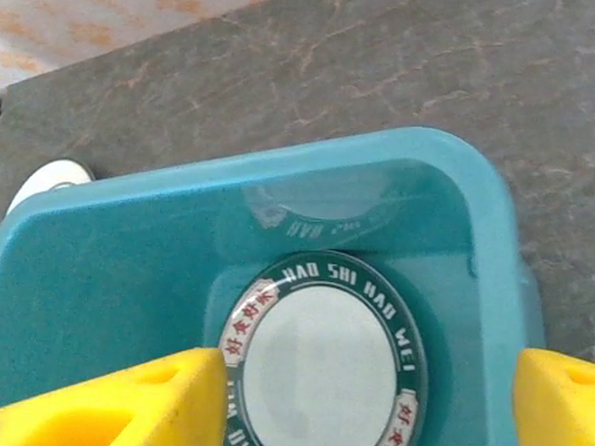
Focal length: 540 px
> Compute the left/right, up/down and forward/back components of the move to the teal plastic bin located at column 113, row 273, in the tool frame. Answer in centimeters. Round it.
19 to the left, 17 down, 25 forward
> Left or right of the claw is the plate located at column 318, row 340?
left
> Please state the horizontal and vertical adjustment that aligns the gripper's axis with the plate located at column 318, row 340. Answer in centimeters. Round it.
4 to the left, 22 down
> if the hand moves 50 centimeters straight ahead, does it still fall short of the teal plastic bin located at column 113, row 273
no
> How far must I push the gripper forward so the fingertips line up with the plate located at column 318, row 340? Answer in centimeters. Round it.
24
